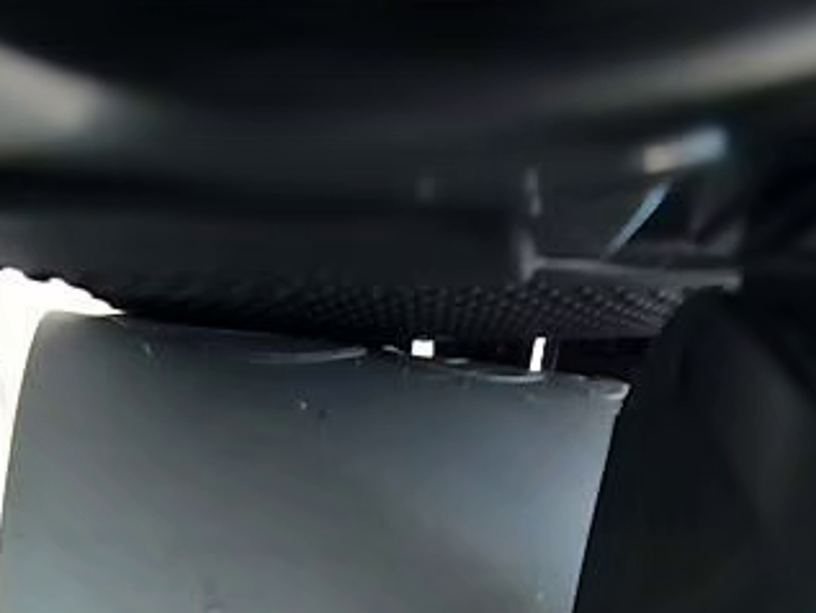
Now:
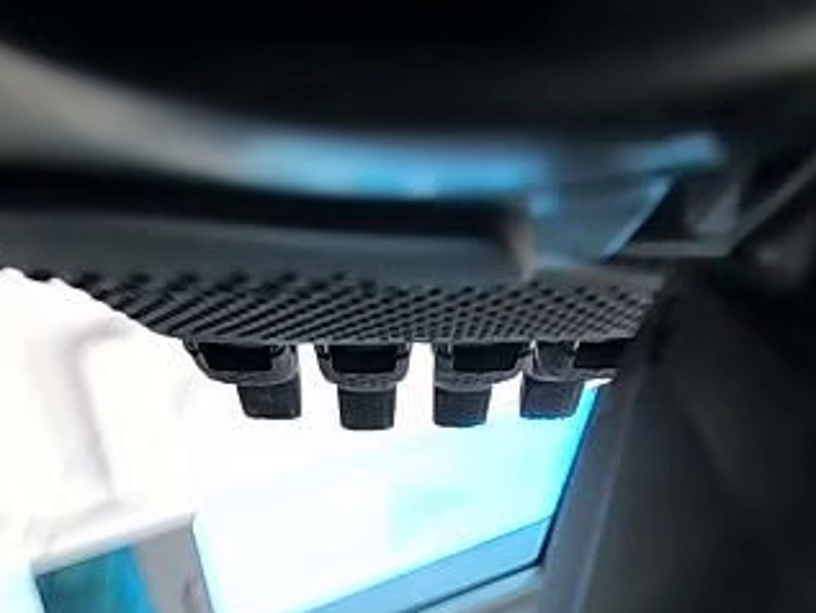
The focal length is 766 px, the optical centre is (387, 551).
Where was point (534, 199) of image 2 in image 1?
on the gripper
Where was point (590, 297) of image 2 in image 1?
on the gripper
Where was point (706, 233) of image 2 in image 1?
on the gripper
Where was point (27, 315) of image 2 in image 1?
hidden
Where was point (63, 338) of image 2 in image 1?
hidden
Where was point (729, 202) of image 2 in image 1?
on the gripper
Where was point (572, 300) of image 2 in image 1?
on the gripper
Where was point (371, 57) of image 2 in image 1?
on the gripper
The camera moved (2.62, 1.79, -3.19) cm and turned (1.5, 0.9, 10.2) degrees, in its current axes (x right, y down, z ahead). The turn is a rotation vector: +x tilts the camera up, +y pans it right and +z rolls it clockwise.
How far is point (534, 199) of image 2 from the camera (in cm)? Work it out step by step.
Match in image 1: it moves with the camera, so can't triangulate
Depth by eye ~ 4.7 cm
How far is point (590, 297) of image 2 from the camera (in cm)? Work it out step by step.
Match in image 1: it moves with the camera, so can't triangulate
Depth by eye ~ 6.1 cm
